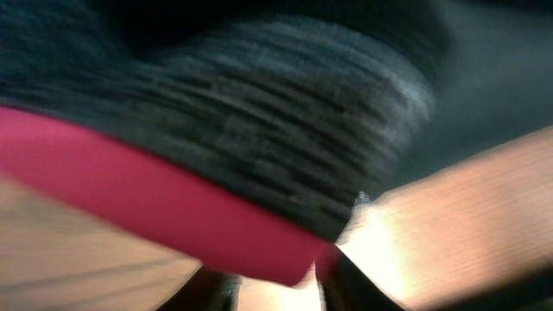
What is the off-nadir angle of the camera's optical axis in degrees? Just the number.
30
